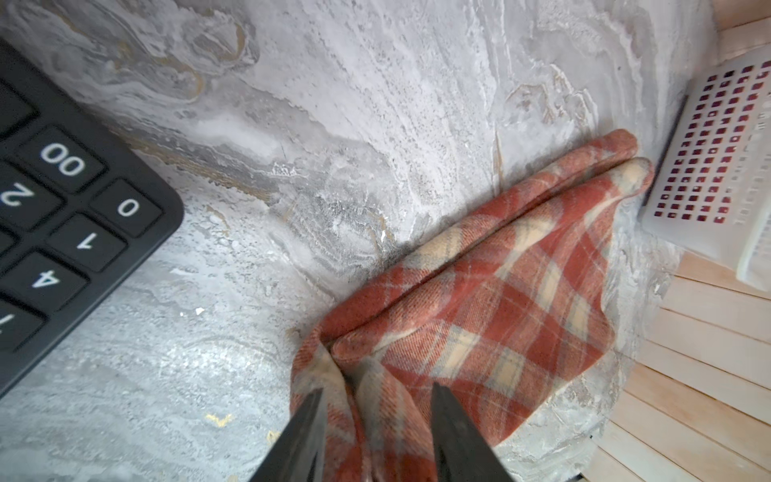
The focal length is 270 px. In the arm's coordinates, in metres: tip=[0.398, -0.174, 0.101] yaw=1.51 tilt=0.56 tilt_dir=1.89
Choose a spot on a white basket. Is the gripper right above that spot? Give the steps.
White basket: at (694, 215)
Going straight down, the gripper lands at: (309, 300)
Gap right in the image ≈ 0.427 m
Gap up in the image ≈ 0.024 m
Image right, in the arm's axes = (cos(yaw), sin(yaw)) = (cos(1.51), sin(1.51)) = (0.061, 0.998)
Image up, in the arm's axes = (-sin(yaw), cos(yaw)) = (-0.998, 0.061)
Move = gap right × image right + gap up × image up = 0.427 × (0.061, 0.998) + 0.024 × (-0.998, 0.061) = (0.002, 0.428) m
Target = tip + move = (0.398, -0.174) + (0.002, 0.428) = (0.400, 0.254) m
Distance to move = √(0.002² + 0.428²) = 0.428 m
Lined up (within 0.02 m)? 0.428 ≥ 0.02, so no
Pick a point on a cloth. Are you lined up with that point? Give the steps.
Cloth: at (483, 317)
Going straight down, the gripper lands at: (309, 300)
Gap right in the image ≈ 0.142 m
Gap up in the image ≈ -0.042 m
Image right, in the arm's axes = (cos(yaw), sin(yaw)) = (cos(1.51), sin(1.51)) = (0.061, 0.998)
Image up, in the arm's axes = (-sin(yaw), cos(yaw)) = (-0.998, 0.061)
Move = gap right × image right + gap up × image up = 0.142 × (0.061, 0.998) + (-0.042) × (-0.998, 0.061) = (0.051, 0.139) m
Target = tip + move = (0.398, -0.174) + (0.051, 0.139) = (0.449, -0.035) m
Distance to move = √(0.051² + 0.139²) = 0.148 m
Lined up (within 0.02 m)? 0.148 ≥ 0.02, so no
